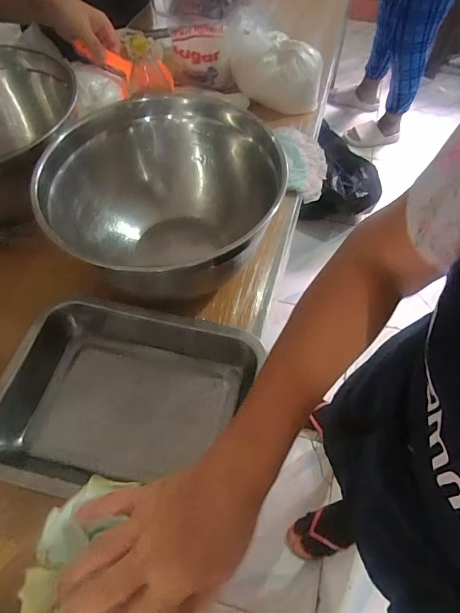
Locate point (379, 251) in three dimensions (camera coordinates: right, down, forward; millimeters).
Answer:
(117, -44, 321)

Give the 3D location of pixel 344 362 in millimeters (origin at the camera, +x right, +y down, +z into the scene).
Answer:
(88, 42, 326)

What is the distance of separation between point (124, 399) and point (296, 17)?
3.374 ft

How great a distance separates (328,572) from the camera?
1.088 m

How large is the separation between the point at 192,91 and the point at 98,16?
0.193 meters

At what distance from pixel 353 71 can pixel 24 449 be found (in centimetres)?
230.3

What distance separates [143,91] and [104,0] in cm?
66.4

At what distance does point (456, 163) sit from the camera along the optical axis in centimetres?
24.5

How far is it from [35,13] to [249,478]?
0.822 metres

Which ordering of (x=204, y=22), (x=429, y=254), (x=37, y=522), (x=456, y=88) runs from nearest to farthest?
1. (x=429, y=254)
2. (x=37, y=522)
3. (x=204, y=22)
4. (x=456, y=88)

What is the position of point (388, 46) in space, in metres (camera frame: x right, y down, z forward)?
(0.630, -1.033, 1.537)

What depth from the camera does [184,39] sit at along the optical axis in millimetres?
670

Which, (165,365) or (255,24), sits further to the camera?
(255,24)

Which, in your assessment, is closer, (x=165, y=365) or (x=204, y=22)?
(x=165, y=365)

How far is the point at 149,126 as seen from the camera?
1.755 ft

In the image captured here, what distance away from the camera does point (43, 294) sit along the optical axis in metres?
0.623

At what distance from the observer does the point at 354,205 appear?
4.694 ft

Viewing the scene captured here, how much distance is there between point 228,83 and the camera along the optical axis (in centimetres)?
73.0

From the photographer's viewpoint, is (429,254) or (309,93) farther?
(309,93)

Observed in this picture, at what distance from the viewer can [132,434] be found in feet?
1.513

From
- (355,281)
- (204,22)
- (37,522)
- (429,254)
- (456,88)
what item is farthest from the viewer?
(456,88)

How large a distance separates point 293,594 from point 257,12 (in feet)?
4.063

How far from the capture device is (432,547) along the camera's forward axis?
0.395m
